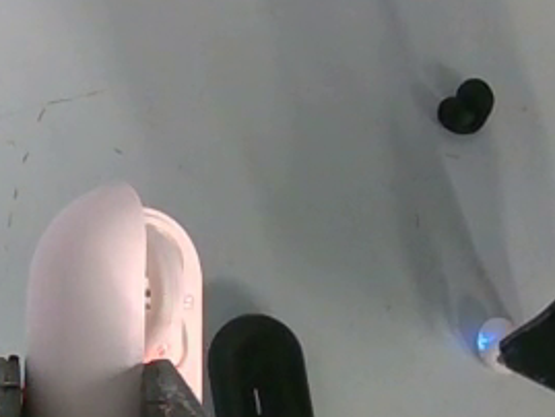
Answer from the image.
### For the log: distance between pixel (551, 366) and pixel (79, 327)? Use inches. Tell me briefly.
Roughly 11.2 inches.

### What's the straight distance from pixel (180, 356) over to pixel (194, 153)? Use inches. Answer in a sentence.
I'd say 8.9 inches.

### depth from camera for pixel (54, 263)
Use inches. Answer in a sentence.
I'd say 5.5 inches.

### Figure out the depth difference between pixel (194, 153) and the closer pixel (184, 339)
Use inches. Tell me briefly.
8.6 inches.

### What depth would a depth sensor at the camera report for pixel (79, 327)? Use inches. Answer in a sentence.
I'd say 5.3 inches.

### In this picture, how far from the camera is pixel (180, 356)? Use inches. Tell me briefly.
6.3 inches from the camera.

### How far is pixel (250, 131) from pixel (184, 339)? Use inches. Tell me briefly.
roughly 9.4 inches

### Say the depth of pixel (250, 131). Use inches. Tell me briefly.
Maybe 15.5 inches.

